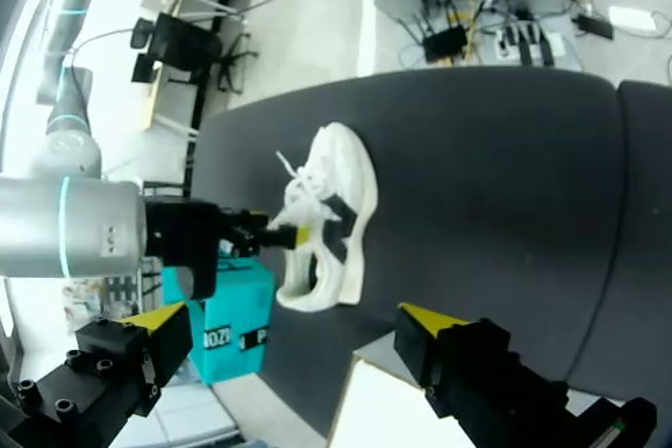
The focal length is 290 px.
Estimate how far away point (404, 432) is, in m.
0.23
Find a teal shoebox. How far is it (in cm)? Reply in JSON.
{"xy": [231, 322], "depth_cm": 55.8}
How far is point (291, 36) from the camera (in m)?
1.94
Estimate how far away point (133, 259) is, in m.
0.23
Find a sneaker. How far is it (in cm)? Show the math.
Pixel: (331, 195)
Opposite edges: (314, 311), (333, 124)
Apparent size = √((333 − 314)² + (311 − 124)²) = 188 px
True size ≈ 27.7 cm
Distance = focal length × true size ÷ apparent size = 290 × 27.7 ÷ 188 = 42.7 cm
